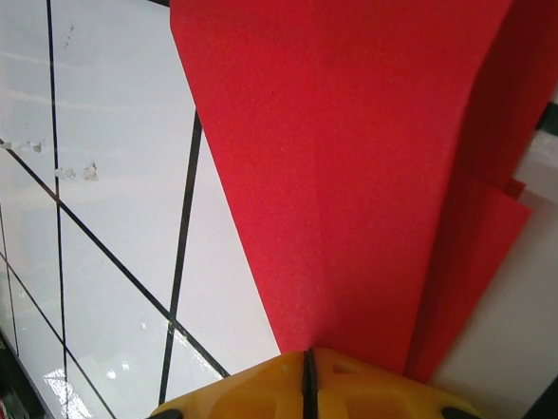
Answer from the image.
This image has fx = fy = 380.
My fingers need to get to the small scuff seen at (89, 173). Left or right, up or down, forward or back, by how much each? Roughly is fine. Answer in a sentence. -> Travel 91 millimeters to the left, 25 millimeters up and 80 millimeters forward.
